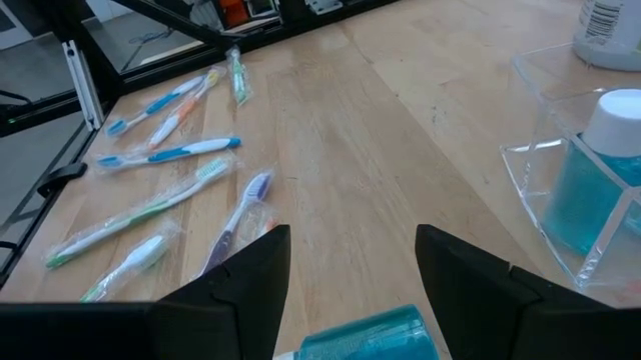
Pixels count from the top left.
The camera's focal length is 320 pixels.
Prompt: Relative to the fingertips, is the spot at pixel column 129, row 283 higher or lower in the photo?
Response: lower

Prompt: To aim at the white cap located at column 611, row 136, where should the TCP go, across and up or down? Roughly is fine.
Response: right by 112 mm / up by 26 mm

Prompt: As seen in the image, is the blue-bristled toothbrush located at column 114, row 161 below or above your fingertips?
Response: above

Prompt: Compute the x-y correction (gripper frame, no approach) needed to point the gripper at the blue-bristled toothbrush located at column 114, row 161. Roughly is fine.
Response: left by 265 mm / down by 59 mm

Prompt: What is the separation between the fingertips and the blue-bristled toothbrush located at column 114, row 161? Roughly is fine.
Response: approx. 391 mm

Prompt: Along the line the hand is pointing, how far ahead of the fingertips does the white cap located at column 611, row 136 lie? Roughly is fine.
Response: approx. 39 mm

